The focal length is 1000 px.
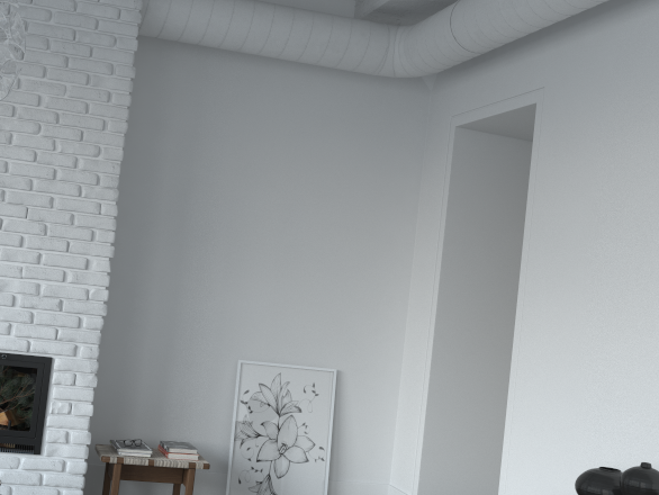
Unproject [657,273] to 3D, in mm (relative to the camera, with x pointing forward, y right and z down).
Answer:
(4174, 1319, 106)

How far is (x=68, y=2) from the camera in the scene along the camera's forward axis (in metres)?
5.22

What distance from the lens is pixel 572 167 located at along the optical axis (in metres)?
4.86

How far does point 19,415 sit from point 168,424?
1072mm

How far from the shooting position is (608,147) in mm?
4594

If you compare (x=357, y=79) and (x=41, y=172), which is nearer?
(x=41, y=172)

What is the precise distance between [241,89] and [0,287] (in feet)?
6.45

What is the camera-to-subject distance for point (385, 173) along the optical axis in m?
6.43

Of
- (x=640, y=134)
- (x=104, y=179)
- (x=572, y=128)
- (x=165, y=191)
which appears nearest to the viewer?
(x=640, y=134)

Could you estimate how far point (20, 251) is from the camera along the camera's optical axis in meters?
5.12

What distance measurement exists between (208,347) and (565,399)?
2264mm

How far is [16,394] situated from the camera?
202 inches

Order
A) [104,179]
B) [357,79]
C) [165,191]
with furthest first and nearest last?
1. [357,79]
2. [165,191]
3. [104,179]

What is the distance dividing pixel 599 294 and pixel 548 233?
0.55 meters

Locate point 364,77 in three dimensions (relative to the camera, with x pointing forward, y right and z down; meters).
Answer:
(6.40, 0.22, -1.09)

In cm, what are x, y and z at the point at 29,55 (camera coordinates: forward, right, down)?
(514, -158, -101)

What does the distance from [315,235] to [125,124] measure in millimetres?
1522

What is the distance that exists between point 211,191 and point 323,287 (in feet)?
3.04

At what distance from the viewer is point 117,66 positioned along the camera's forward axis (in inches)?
209

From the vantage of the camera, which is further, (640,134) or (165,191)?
(165,191)

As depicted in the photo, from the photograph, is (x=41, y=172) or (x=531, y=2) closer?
(x=531, y=2)

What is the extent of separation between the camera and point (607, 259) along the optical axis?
4.50 metres

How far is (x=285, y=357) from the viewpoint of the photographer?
620cm
